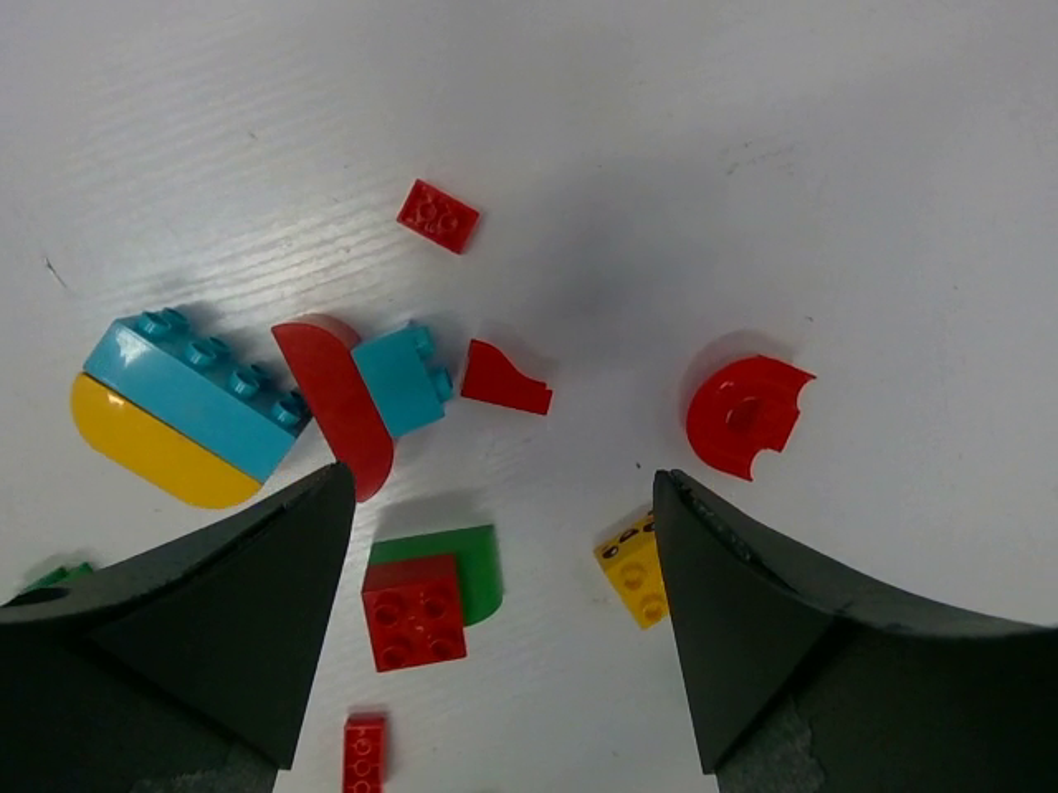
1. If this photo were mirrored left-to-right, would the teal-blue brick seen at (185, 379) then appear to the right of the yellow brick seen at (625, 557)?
Yes
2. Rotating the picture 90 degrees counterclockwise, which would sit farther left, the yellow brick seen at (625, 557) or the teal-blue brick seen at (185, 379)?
The teal-blue brick
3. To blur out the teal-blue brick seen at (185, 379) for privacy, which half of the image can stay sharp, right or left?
Right
